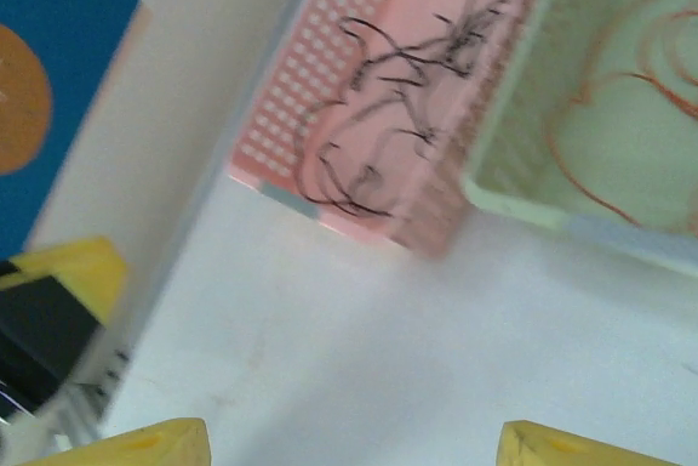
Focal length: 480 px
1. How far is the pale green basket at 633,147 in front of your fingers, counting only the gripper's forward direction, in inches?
9.3 inches
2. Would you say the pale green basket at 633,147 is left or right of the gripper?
right
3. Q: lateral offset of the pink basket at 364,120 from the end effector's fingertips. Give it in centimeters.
1.1 centimeters to the right
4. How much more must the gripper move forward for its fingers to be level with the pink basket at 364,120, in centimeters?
39.8 centimeters
